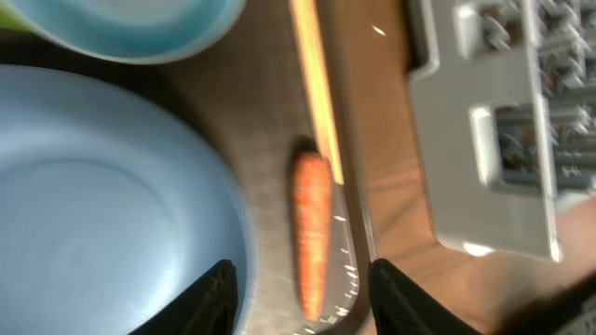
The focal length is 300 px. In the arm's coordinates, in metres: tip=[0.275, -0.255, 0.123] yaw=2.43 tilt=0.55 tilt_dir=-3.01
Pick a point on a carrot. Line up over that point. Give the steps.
Carrot: at (311, 192)
Going straight down, the gripper lands at: (231, 208)
Offset right in the image ≈ 0.051 m
Offset up in the image ≈ 0.012 m
Image right, in the arm's axes = (cos(yaw), sin(yaw)) = (cos(2.43), sin(2.43)) = (-0.757, 0.653)
Image up, in the arm's axes = (-sin(yaw), cos(yaw)) = (-0.653, -0.757)
Move = offset right · image right + offset up · image up = 0.051 · (-0.757, 0.653) + 0.012 · (-0.653, -0.757) = (-0.046, 0.024) m
New position = tip + move = (0.275, -0.255) + (-0.046, 0.024) = (0.229, -0.231) m
Distance to move = √((-0.046)² + 0.024²) = 0.052 m
Lined up before moving (within 0.02 m)? 0.052 ≥ 0.02, so no
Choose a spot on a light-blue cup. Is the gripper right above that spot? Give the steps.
Light-blue cup: at (133, 32)
Going straight down, the gripper lands at: (231, 208)
Offset right in the image ≈ -0.059 m
Offset up in the image ≈ 0.108 m
Image right, in the arm's axes = (cos(yaw), sin(yaw)) = (cos(2.43), sin(2.43)) = (-0.757, 0.653)
Image up, in the arm's axes = (-sin(yaw), cos(yaw)) = (-0.653, -0.757)
Move = offset right · image right + offset up · image up = -0.059 · (-0.757, 0.653) + 0.108 · (-0.653, -0.757) = (-0.026, -0.120) m
New position = tip + move = (0.275, -0.255) + (-0.026, -0.120) = (0.249, -0.375) m
Distance to move = √((-0.026)² + (-0.120)²) = 0.123 m
Lined up (within 0.02 m)? 0.123 ≥ 0.02, so no
